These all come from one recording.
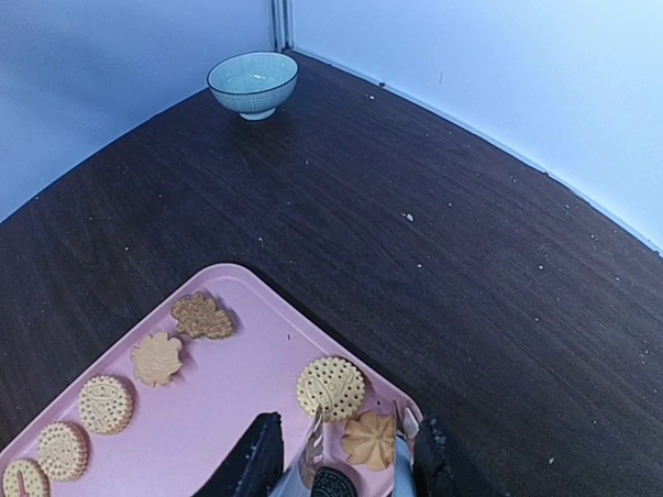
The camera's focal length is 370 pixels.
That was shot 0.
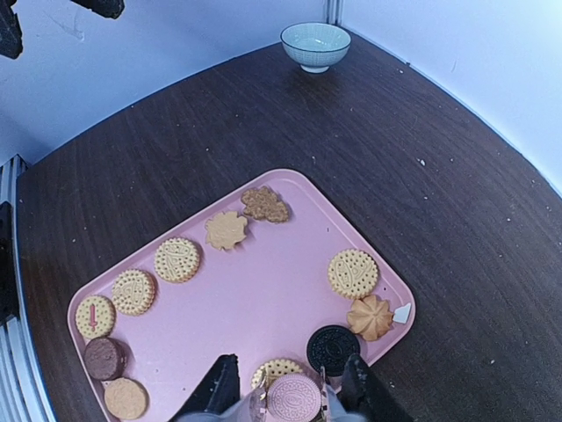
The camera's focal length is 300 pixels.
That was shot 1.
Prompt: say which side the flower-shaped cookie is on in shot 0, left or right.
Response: left

